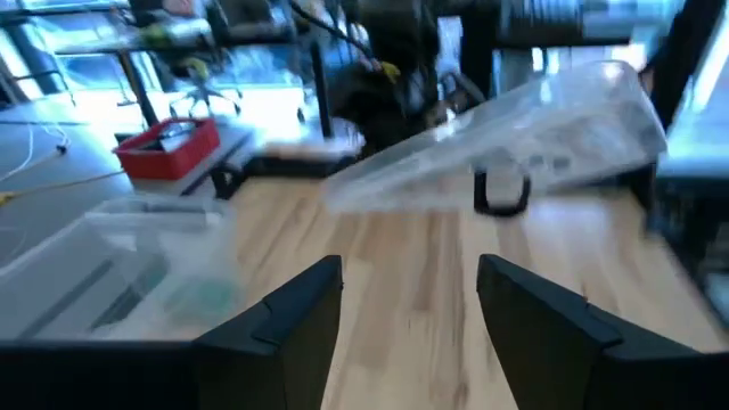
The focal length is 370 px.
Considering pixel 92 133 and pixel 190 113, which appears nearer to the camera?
pixel 190 113

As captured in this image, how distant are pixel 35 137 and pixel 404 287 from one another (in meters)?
3.990

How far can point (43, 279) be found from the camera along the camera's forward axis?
37.9cm

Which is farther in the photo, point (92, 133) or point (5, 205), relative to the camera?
point (92, 133)

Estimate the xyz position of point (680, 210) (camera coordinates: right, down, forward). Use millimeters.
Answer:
(477, 2, 556)

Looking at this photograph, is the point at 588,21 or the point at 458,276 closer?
the point at 458,276

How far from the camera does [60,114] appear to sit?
3.534m

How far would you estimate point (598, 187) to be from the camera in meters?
0.623

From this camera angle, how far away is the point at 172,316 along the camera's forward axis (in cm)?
48.0

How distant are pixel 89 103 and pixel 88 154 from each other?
1.257 metres

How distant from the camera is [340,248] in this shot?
560 mm

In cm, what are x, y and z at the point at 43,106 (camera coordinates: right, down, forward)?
(-327.9, -103.6, 369.1)

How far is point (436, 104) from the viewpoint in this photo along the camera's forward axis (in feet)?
1.111

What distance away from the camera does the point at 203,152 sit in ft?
8.433

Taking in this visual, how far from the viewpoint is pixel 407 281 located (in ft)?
1.620

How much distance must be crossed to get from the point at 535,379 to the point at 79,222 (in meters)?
0.488

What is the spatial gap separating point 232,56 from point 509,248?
3294mm
